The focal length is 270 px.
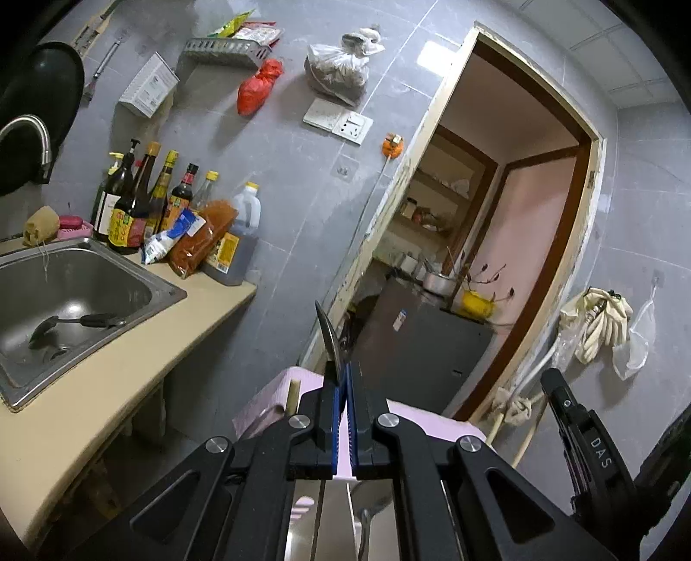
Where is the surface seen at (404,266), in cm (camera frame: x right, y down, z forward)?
(47.0, -25.8, 193.6)

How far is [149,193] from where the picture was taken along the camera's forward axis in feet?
1.721

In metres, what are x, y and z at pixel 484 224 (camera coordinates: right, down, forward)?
(1.076, -0.571, 1.730)

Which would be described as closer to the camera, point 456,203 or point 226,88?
point 226,88

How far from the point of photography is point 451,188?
1819 millimetres

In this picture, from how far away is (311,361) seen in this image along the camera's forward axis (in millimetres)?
785

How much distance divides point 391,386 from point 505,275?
3.009 ft

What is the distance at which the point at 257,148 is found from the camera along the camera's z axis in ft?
1.993

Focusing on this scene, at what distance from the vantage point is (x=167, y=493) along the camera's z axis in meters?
0.043

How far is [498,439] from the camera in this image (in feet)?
2.808

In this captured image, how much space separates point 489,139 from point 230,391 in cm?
243.5

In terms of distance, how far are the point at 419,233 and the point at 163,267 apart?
6.182ft

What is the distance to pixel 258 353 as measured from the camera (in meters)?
0.767

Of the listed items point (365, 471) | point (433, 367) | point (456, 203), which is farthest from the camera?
point (456, 203)

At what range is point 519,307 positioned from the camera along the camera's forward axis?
3.663 ft

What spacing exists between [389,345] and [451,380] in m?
0.409

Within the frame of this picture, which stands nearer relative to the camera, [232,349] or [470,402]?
[232,349]
